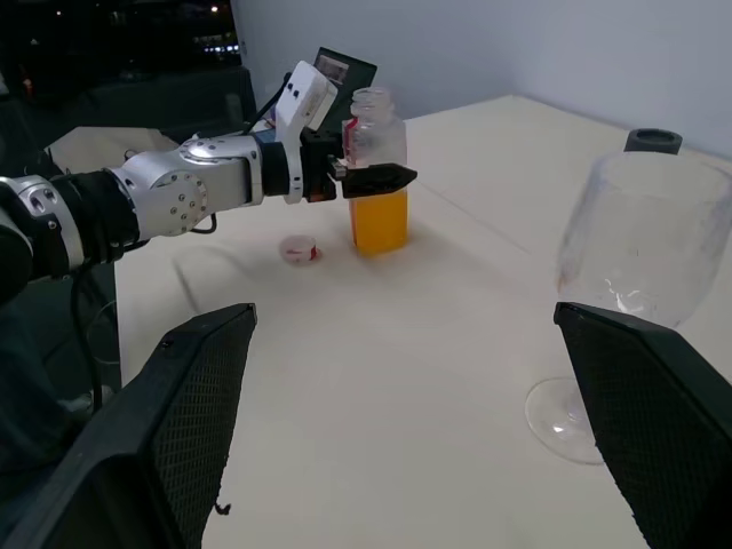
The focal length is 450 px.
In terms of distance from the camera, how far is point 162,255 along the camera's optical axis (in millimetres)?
487

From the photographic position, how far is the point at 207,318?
8.6 cm

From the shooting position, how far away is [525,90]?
0.873 m

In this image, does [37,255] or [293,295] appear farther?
[293,295]

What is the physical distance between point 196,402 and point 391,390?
0.270 metres

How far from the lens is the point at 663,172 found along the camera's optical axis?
0.200m

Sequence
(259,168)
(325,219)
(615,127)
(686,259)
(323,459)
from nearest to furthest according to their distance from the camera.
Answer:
(686,259) < (323,459) < (259,168) < (325,219) < (615,127)

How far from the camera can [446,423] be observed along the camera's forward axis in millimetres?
303

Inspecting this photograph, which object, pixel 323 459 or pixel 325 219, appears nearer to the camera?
pixel 323 459

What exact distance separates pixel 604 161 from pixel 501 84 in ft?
2.626

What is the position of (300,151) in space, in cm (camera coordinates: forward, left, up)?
(38.8, 5.6, 10.7)

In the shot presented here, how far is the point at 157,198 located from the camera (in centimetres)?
33.8

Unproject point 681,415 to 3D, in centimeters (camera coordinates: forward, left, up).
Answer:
(6.4, -4.5, -2.0)

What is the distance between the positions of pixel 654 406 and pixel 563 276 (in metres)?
0.170

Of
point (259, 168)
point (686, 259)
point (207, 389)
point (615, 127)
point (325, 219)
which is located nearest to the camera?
point (207, 389)

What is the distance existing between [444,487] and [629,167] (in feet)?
0.658

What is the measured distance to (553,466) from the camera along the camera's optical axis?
0.274m

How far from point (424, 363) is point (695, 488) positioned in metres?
0.287

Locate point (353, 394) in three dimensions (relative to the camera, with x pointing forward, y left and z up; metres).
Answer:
(0.326, 0.008, -0.086)

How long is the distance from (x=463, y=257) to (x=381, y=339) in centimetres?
14.3

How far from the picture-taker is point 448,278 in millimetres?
432

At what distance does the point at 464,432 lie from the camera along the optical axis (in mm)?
296

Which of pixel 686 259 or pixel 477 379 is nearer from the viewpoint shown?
pixel 686 259
